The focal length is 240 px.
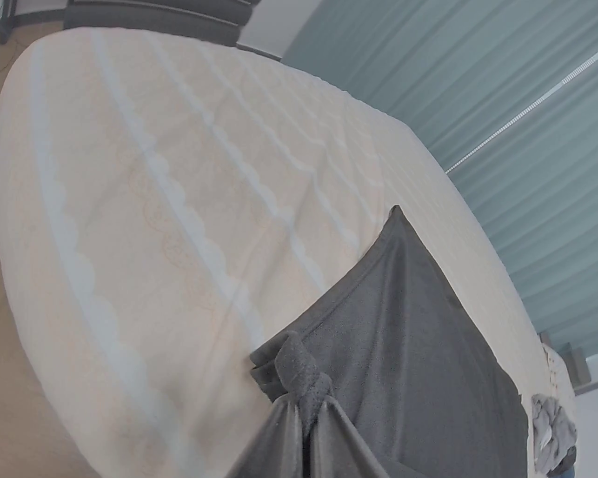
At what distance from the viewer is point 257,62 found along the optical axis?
41.5cm

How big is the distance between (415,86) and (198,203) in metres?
1.714

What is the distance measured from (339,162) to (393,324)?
237 millimetres

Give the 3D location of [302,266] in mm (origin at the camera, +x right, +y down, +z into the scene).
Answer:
(3, 22, 196)

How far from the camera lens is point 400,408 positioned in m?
0.159

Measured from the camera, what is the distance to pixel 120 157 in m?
0.152

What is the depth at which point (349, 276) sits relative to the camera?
219mm

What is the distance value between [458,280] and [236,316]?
1.435 feet

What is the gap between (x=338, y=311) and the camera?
0.185 metres

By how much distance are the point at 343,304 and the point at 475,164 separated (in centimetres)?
153.4

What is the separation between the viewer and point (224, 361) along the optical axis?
0.122m

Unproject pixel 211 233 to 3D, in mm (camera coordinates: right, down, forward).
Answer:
(-61, -5, 164)

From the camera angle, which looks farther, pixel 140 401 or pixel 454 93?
pixel 454 93

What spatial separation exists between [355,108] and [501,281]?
2.658 ft

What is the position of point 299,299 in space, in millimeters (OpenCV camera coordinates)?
(0, 45, 176)

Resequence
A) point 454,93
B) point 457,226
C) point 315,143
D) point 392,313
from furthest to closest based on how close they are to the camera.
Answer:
1. point 454,93
2. point 457,226
3. point 315,143
4. point 392,313

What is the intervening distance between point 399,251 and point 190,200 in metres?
0.242

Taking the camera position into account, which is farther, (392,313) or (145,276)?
(392,313)

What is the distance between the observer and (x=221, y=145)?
0.221 m

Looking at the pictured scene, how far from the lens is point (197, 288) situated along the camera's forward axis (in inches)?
5.40

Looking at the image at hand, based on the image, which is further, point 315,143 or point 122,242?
point 315,143

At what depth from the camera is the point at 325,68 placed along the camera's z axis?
5.719 ft

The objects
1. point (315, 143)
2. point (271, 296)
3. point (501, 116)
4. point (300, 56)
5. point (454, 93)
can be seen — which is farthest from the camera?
point (300, 56)
